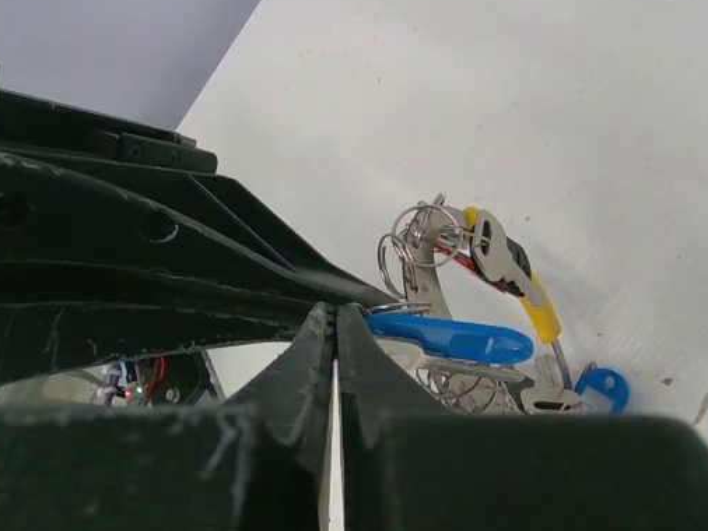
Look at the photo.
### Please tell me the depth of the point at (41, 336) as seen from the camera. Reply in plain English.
The camera depth at the point at (41, 336) is 12.3 centimetres.

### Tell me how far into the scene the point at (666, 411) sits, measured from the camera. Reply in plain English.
The point at (666, 411) has a depth from the camera of 23.5 centimetres.

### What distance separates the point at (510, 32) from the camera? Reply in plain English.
The estimated depth of the point at (510, 32) from the camera is 36.0 centimetres.

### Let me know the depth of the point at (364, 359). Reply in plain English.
The camera sees the point at (364, 359) at a depth of 10.2 centimetres.

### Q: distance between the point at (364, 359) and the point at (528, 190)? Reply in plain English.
The point at (364, 359) and the point at (528, 190) are 24.2 centimetres apart.

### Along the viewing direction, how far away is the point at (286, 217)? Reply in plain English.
From the lens, the point at (286, 217) is about 46.4 centimetres away.

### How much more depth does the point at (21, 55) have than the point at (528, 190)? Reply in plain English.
Taking the point at (528, 190) as the reference, the point at (21, 55) is farther away by 29.2 centimetres.

